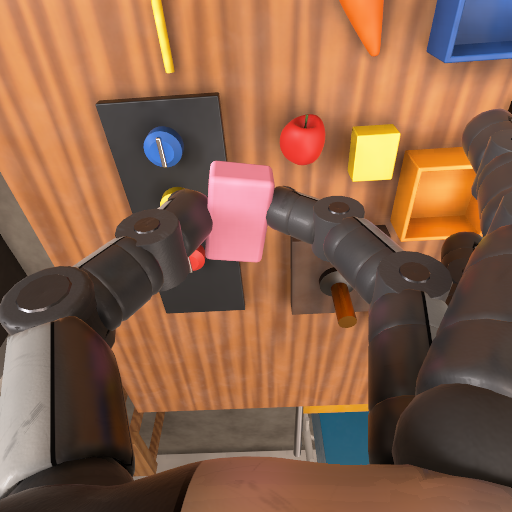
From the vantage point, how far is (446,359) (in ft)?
0.160

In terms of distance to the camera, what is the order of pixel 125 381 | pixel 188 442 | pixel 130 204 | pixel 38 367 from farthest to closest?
pixel 188 442
pixel 125 381
pixel 130 204
pixel 38 367

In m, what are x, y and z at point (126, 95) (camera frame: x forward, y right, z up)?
(0.415, -0.148, 0.183)

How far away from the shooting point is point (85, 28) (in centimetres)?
37.3

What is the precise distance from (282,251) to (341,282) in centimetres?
10.1

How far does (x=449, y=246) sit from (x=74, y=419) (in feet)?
0.436

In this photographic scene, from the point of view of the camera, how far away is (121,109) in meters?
0.412

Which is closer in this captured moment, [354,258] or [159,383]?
[354,258]

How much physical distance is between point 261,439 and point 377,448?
3181 millimetres

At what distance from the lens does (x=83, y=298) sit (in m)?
0.088

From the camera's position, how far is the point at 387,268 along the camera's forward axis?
9.2 centimetres

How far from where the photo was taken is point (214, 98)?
0.405 metres

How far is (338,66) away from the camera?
1.304 feet

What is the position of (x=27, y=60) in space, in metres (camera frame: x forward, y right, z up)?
(0.391, -0.246, 0.210)

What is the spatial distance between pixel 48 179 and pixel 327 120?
370 mm

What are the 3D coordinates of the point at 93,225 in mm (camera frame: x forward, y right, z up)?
(533, -238, 45)

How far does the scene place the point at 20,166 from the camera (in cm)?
47.2

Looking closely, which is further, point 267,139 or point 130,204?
point 130,204

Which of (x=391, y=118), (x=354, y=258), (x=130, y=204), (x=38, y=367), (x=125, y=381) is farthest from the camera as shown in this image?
(x=125, y=381)

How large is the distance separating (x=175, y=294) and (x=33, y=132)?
304mm

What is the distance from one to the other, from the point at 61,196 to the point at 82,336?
0.489 m

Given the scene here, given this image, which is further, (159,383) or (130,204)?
(159,383)

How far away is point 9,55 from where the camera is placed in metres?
0.388
